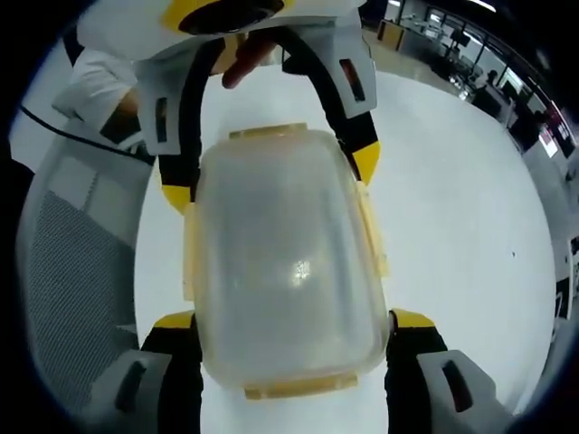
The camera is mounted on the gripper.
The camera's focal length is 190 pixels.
Looking through the camera, the spot at pixel (347,203) is about 145 millimetres away.
The spot at pixel (184,326) and the spot at pixel (421,167) sit about 305 millimetres from each other.
How much farther the spot at pixel (421,167) is than the spot at pixel (176,250) from the camera: 42 millimetres.
